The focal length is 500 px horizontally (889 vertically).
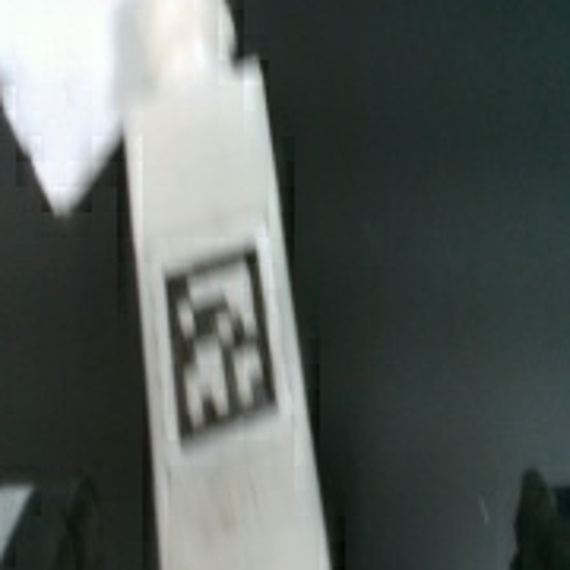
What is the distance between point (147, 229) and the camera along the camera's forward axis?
0.336 ft

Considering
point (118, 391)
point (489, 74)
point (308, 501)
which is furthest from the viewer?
point (489, 74)

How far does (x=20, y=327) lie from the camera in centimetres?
12.5

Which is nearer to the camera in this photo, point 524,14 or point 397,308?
point 397,308

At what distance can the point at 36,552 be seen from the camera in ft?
0.226

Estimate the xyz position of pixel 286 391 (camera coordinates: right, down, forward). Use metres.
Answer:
(0.000, 0.012, 0.100)

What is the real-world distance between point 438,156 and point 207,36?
0.072m

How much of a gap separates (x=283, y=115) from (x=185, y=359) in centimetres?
6.2

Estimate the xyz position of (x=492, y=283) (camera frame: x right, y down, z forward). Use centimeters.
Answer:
(5.9, 0.0, 14.3)

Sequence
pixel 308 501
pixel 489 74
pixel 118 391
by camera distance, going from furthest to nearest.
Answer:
pixel 489 74, pixel 118 391, pixel 308 501

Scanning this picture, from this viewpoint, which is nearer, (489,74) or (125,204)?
(125,204)

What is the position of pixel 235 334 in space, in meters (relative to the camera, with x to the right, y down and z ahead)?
(-0.010, 0.006, 0.101)

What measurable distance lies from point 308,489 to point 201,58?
0.061 m

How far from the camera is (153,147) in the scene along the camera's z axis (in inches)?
4.17

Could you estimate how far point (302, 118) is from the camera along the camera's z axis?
0.477 feet

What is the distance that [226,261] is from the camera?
10.3 centimetres

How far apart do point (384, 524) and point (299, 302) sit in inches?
1.51

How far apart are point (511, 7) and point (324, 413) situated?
0.321ft

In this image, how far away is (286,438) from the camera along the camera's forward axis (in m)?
0.098

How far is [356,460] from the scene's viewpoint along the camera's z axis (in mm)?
129

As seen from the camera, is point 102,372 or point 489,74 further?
point 489,74

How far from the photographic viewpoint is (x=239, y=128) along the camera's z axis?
0.109m
